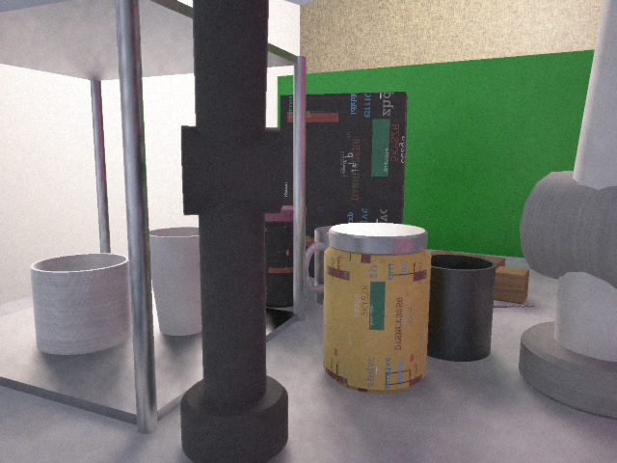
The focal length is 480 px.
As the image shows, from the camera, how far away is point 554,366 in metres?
0.361

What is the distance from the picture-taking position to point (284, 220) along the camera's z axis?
1.885 ft

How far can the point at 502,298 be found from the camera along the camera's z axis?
624 mm

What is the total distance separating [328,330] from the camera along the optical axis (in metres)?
0.393

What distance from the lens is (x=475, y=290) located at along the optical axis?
0.429 m

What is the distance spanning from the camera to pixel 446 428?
0.329 m

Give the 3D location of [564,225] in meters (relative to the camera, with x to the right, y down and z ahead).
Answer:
(0.195, -0.005, 0.364)

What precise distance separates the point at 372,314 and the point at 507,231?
707 millimetres

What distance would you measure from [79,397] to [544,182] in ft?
1.313

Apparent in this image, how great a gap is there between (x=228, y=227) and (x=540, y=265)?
27.1 cm

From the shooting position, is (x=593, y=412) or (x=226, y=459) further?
(x=593, y=412)

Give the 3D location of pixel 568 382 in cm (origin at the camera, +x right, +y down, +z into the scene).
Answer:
(19.2, 11.1, 35.3)

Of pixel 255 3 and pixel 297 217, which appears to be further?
pixel 297 217

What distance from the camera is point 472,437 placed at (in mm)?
319

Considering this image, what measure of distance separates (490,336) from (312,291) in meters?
0.215

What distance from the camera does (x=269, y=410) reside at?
287 millimetres

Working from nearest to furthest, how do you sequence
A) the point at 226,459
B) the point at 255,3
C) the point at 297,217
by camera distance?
the point at 255,3 → the point at 226,459 → the point at 297,217

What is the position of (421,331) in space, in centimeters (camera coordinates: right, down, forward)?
(9.0, 7.9, 38.0)

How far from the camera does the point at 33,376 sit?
1.267ft

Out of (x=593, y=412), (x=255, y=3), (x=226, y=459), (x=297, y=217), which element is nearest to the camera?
(x=255, y=3)

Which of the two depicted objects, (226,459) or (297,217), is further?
(297,217)

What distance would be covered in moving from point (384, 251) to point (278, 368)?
14.9cm

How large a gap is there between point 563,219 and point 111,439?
35.9cm
